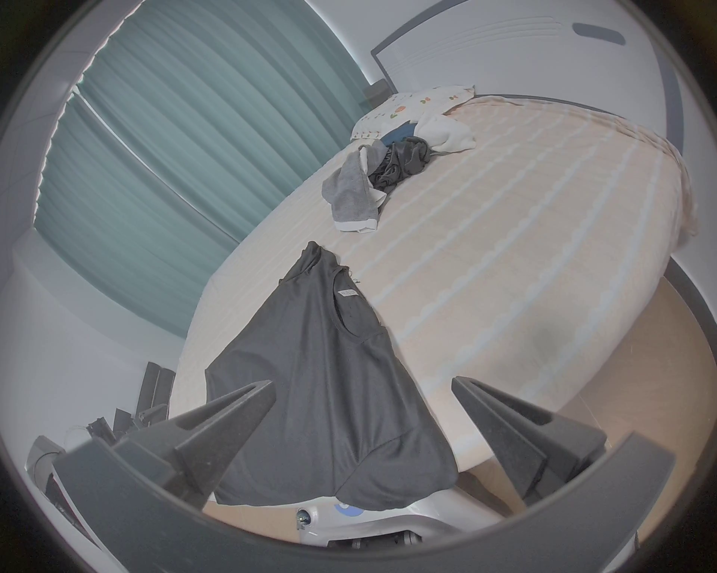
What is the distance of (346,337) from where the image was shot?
0.983 feet

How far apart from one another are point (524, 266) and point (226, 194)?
1.813 m

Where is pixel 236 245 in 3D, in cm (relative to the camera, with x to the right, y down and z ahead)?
(-110.1, -36.7, 155.6)

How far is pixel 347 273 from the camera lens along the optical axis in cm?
38.1

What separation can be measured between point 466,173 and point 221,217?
1.753 m

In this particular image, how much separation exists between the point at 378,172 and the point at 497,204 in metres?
0.304

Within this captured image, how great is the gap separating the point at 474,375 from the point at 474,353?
0.024 m

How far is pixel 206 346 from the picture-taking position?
2.150 ft

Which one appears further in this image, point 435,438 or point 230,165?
point 230,165

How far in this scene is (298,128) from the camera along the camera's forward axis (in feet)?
3.856

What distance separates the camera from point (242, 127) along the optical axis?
40.22 inches

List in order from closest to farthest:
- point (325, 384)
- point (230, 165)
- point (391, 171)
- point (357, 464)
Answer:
point (357, 464) < point (325, 384) < point (391, 171) < point (230, 165)

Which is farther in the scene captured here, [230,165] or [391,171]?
[230,165]

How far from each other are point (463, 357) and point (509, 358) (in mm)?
50

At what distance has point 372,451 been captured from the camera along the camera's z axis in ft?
0.599

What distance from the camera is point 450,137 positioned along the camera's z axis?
0.380 m

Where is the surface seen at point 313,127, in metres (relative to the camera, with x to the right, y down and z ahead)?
(-0.341, -1.216, 1.209)

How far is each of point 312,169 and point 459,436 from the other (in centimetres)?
172.9

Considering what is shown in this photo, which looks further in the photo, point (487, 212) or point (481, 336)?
point (487, 212)

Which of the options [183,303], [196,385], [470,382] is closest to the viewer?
[470,382]

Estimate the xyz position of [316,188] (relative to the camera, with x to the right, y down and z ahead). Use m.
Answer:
(-0.203, -0.482, 0.879)

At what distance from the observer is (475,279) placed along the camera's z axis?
235 mm

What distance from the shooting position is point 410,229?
14.03 inches
